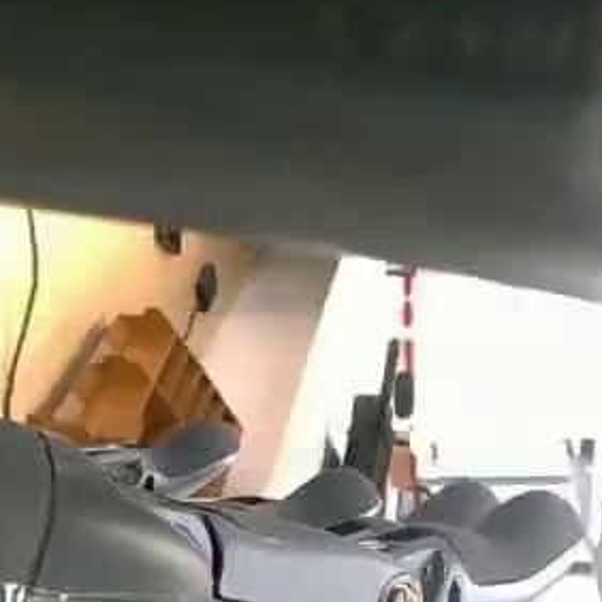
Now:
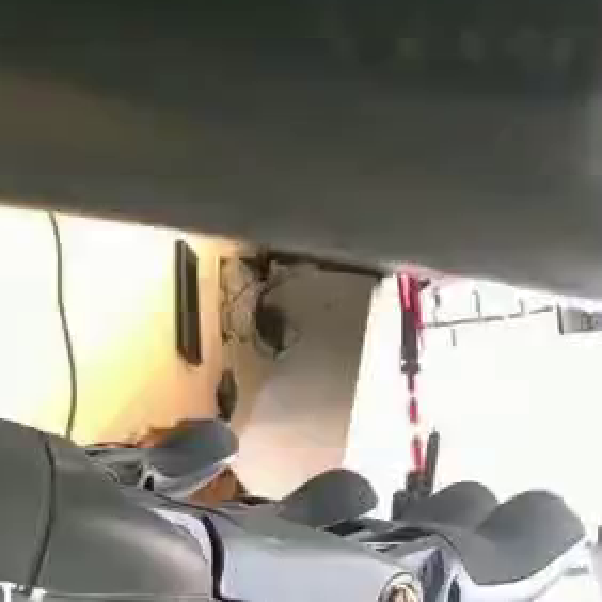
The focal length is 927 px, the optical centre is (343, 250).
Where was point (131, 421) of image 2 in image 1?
[97, 308]
